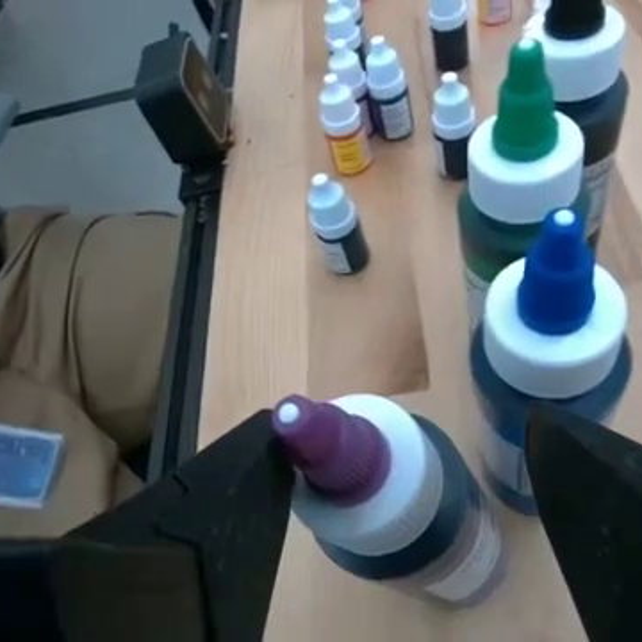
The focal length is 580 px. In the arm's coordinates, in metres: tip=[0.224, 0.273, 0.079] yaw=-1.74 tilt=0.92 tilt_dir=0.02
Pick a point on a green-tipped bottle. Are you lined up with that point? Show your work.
Green-tipped bottle: pixel (523, 170)
Where the gripper would land if lowered vertically: (413, 425)
Offset right in the image ~ 0.029 m
Offset up in the image ~ 0.060 m
Image right, in the arm's axes = (cos(yaw), sin(yaw)) = (cos(-1.74), sin(-1.74)) = (-0.168, -0.986)
Image up, in the arm's axes = (-sin(yaw), cos(yaw)) = (0.986, -0.168)
Move = offset right * image right + offset up * image up = 0.029 * (-0.168, -0.986) + 0.060 * (0.986, -0.168) = (0.054, -0.039) m
New position = tip + move = (0.224, 0.273) + (0.054, -0.039) = (0.278, 0.234) m
Length of the move = sqrt(0.054**2 + (-0.039)**2) = 0.067 m
Lined up (within 0.02 m)? 0.067 >= 0.02, so no
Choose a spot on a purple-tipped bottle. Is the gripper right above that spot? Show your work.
Purple-tipped bottle: pixel (380, 491)
Where the gripper would land if lowered vertically: (413, 425)
Offset right in the image ~ -0.006 m
Offset up in the image ~ -0.012 m
Image right, in the arm's axes = (cos(yaw), sin(yaw)) = (cos(-1.74), sin(-1.74)) = (-0.168, -0.986)
Image up, in the arm's axes = (-sin(yaw), cos(yaw)) = (0.986, -0.168)
Move = offset right * image right + offset up * image up = -0.006 * (-0.168, -0.986) + (-0.012) * (0.986, -0.168) = (-0.011, 0.008) m
New position = tip + move = (0.224, 0.273) + (-0.011, 0.008) = (0.213, 0.281) m
Length of the move = sqrt((-0.011)**2 + 0.008**2) = 0.014 m
Lined up (within 0.02 m)? 0.014 < 0.02, so yes
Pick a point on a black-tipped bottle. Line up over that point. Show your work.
Black-tipped bottle: pixel (580, 52)
Where the gripper would land if lowered vertically: (413, 425)
Offset right in the image ~ 0.050 m
Offset up in the image ~ 0.101 m
Image right, in the arm's axes = (cos(yaw), sin(yaw)) = (cos(-1.74), sin(-1.74)) = (-0.168, -0.986)
Image up, in the arm's axes = (-sin(yaw), cos(yaw)) = (0.986, -0.168)
Move = offset right * image right + offset up * image up = 0.050 * (-0.168, -0.986) + 0.101 * (0.986, -0.168) = (0.091, -0.066) m
New position = tip + move = (0.224, 0.273) + (0.091, -0.066) = (0.315, 0.207) m
Length of the move = sqrt(0.091**2 + (-0.066)**2) = 0.112 m
Lined up already (within 0.02 m)? 0.112 >= 0.02, so no
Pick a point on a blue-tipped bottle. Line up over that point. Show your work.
Blue-tipped bottle: pixel (550, 386)
Where the gripper would land if lowered vertically: (413, 425)
Offset right in the image ~ 0.027 m
Offset up in the image ~ 0.012 m
Image right, in the arm's axes = (cos(yaw), sin(yaw)) = (cos(-1.74), sin(-1.74)) = (-0.168, -0.986)
Image up, in the arm's axes = (-sin(yaw), cos(yaw)) = (0.986, -0.168)
Move = offset right * image right + offset up * image up = 0.027 * (-0.168, -0.986) + 0.012 * (0.986, -0.168) = (0.007, -0.029) m
New position = tip + move = (0.224, 0.273) + (0.007, -0.029) = (0.231, 0.244) m
Length of the move = sqrt(0.007**2 + (-0.029)**2) = 0.030 m
Lined up already (within 0.02 m)? 0.030 >= 0.02, so no
